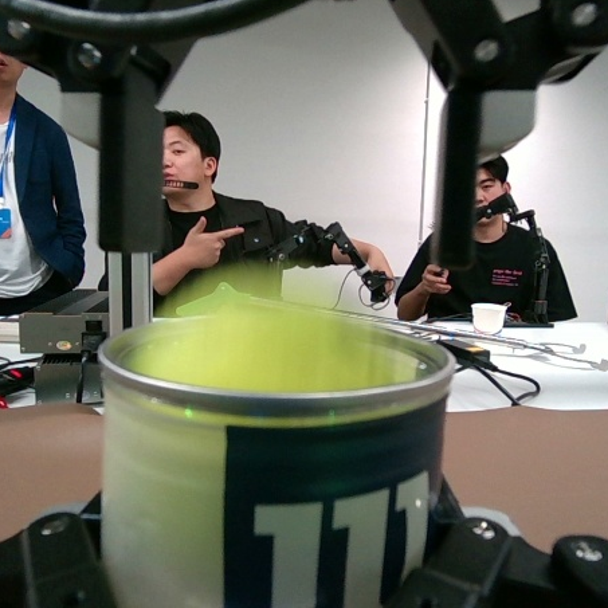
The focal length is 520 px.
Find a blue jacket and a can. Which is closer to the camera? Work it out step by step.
Blue jacket: at (47, 188), depth: about 161.7 cm
Can: at (262, 494), depth: about 9.1 cm
Compare the depths: 9.1 < 161.7
Answer: can
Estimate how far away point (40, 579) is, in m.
0.094
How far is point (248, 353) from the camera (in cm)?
16.1
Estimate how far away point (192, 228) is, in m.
1.402
